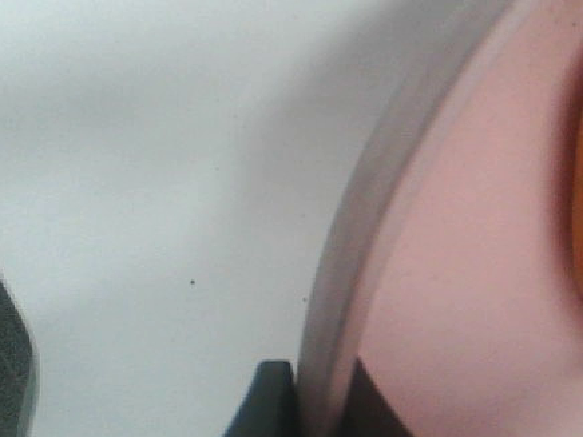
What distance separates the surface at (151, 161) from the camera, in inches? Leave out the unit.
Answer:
7
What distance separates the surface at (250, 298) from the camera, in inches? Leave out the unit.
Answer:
8
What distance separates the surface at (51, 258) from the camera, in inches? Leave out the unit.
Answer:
7
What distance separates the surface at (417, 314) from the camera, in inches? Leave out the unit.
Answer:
5
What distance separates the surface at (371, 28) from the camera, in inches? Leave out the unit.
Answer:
7
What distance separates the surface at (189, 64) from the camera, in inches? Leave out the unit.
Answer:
7
